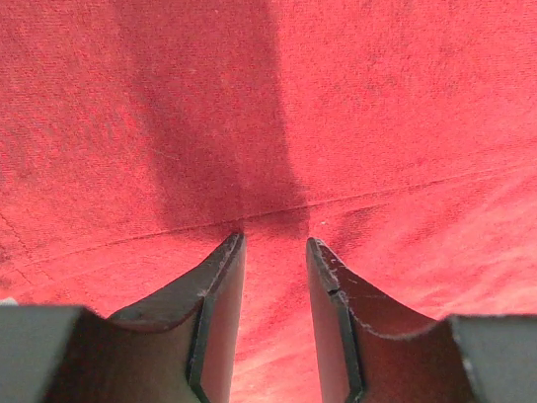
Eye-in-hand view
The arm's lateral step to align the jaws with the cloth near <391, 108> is 3.9 centimeters right.
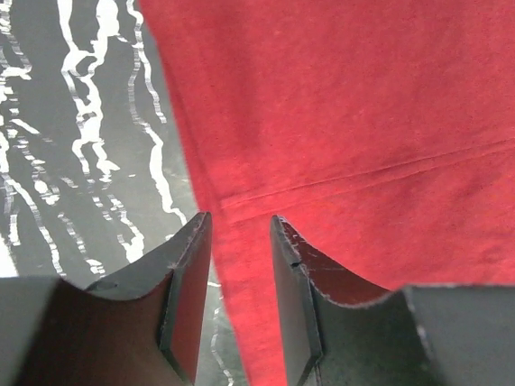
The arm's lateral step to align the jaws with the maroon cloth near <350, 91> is 6.3 centimeters right.
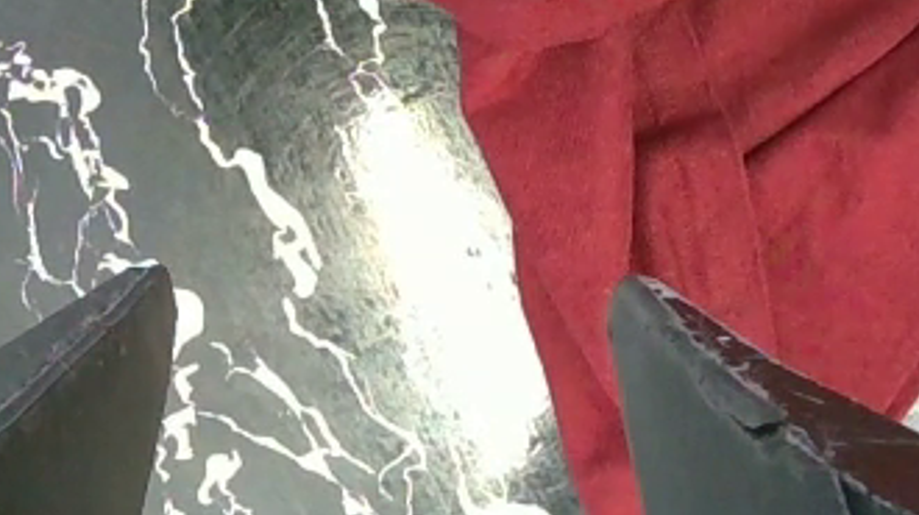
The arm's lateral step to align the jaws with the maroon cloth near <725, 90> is 9.6 centimeters right.
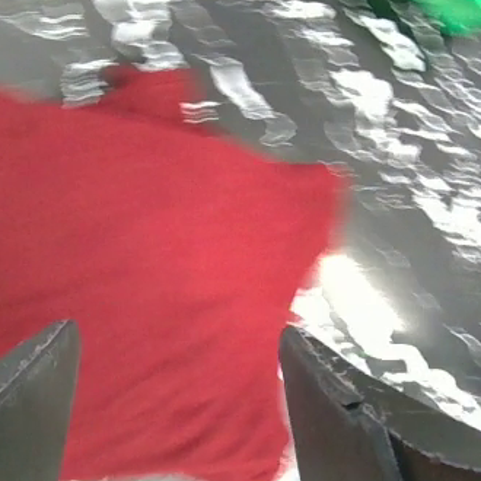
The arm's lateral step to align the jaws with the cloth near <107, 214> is 5.3 centimeters left.
